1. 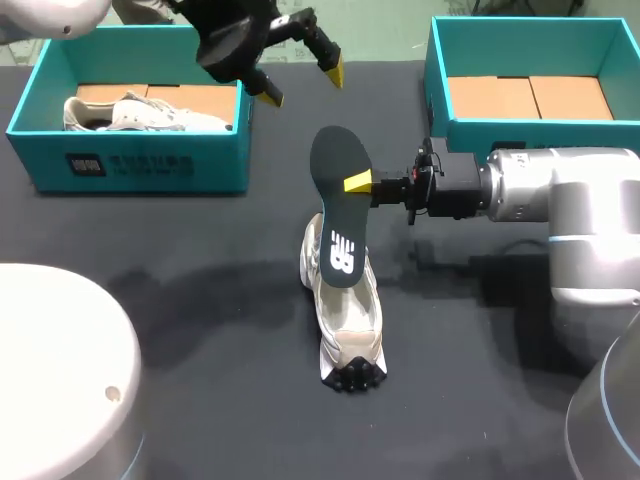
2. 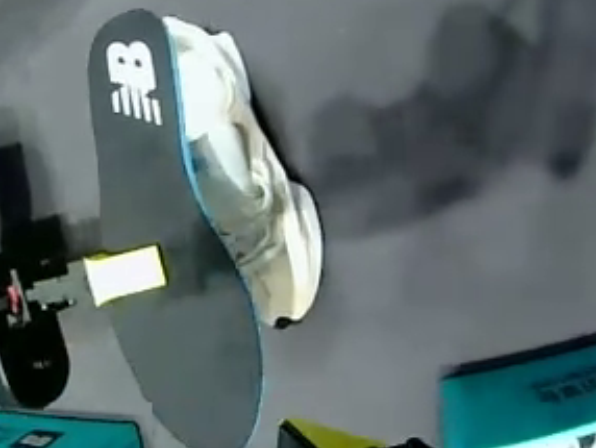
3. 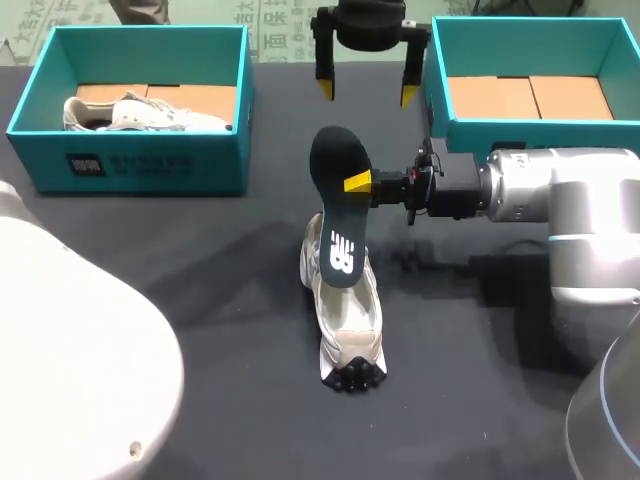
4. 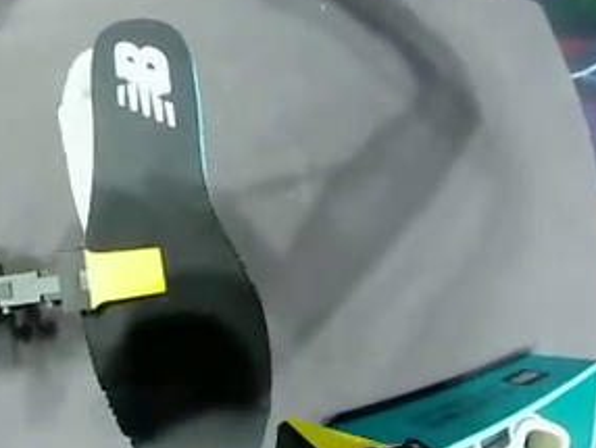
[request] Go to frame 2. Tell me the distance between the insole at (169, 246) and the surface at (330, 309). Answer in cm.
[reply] 23.5 cm
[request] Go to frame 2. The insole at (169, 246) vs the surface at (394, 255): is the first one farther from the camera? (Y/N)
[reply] N
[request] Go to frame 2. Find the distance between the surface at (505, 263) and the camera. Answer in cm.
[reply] 39.8 cm
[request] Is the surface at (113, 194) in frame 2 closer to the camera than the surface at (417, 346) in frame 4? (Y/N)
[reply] Y
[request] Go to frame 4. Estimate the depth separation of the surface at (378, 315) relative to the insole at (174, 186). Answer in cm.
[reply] 27.0 cm
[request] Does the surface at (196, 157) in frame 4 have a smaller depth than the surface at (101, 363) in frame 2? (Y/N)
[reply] Y
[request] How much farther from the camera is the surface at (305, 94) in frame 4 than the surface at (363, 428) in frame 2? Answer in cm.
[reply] 6.6 cm
